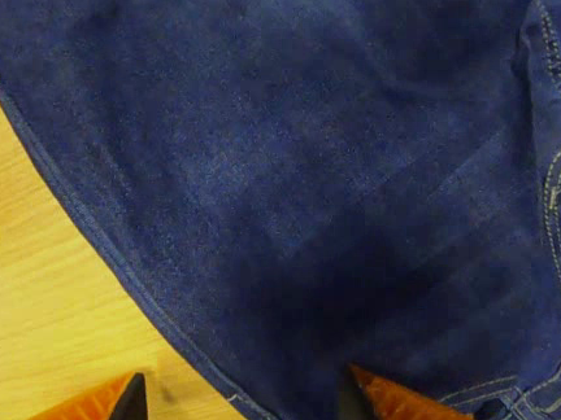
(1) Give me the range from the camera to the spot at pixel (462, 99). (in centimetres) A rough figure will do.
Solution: 12 centimetres.
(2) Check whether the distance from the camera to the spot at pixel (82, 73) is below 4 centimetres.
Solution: No.
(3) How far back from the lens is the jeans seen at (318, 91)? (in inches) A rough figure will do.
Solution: 5 inches.
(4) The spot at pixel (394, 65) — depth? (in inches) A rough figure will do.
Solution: 5 inches.
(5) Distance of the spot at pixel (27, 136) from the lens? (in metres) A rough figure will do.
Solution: 0.10 metres.
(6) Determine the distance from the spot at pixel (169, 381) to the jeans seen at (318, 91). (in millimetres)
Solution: 117 millimetres.
